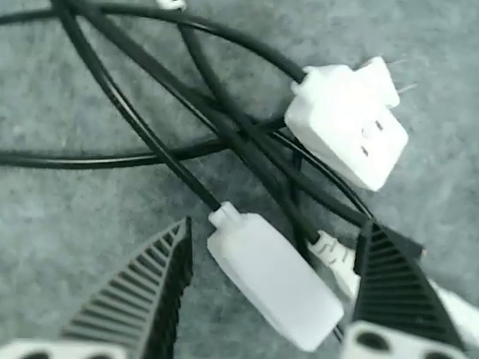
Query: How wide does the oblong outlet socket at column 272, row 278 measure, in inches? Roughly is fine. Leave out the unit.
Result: 1
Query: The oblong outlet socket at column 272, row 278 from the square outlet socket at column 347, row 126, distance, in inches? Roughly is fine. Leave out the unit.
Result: 2
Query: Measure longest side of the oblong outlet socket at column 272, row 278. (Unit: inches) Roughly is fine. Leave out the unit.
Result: 2
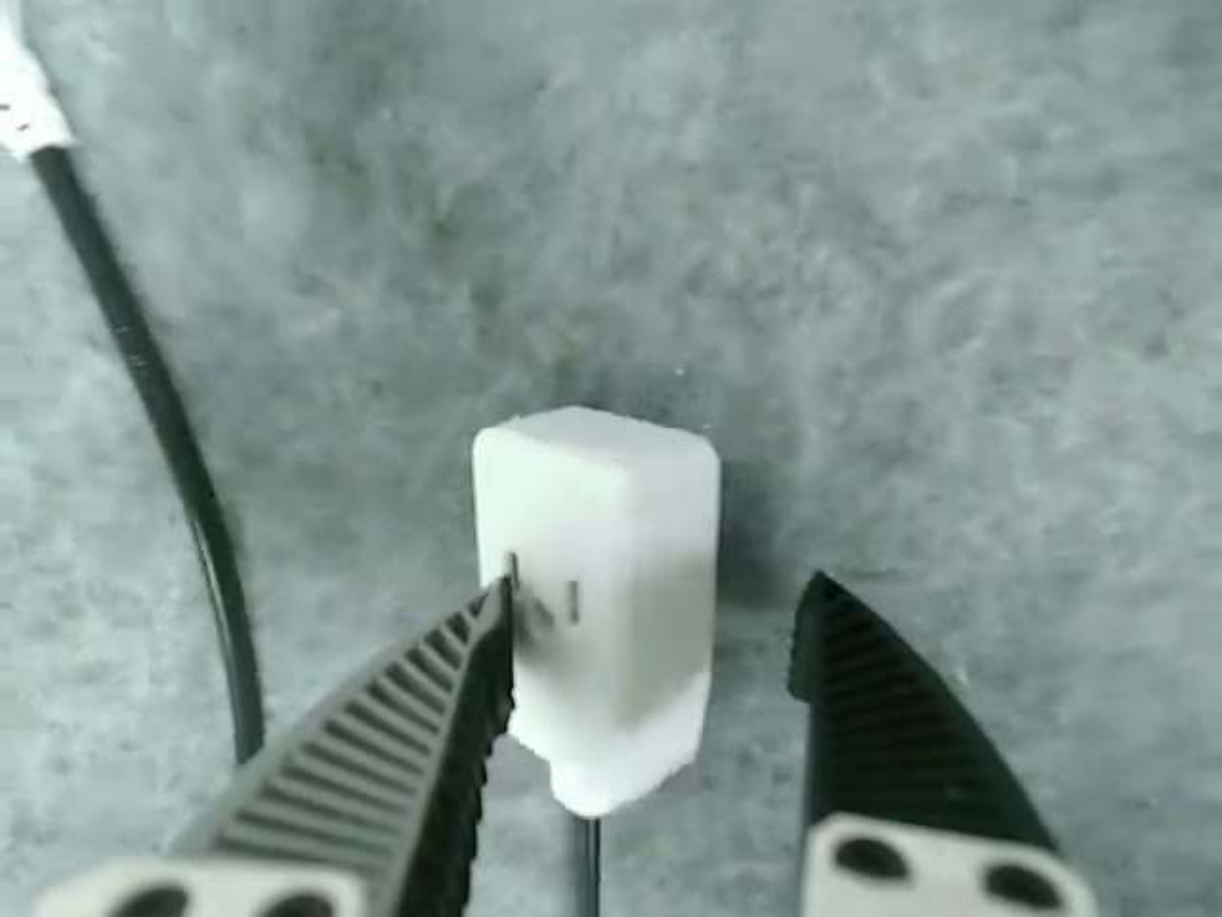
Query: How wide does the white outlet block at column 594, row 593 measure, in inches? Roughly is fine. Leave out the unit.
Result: 1
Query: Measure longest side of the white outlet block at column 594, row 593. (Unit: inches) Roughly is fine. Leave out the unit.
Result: 2
